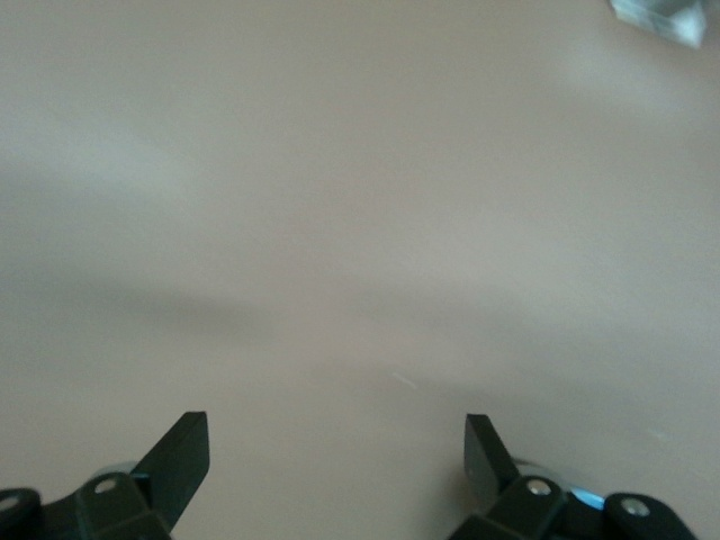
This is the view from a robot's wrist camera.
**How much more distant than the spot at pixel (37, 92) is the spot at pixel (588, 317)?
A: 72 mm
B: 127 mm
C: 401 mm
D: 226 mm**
A

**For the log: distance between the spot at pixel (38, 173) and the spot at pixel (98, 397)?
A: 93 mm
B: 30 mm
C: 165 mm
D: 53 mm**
C

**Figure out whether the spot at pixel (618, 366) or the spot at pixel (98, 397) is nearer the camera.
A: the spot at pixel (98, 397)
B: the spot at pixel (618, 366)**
A

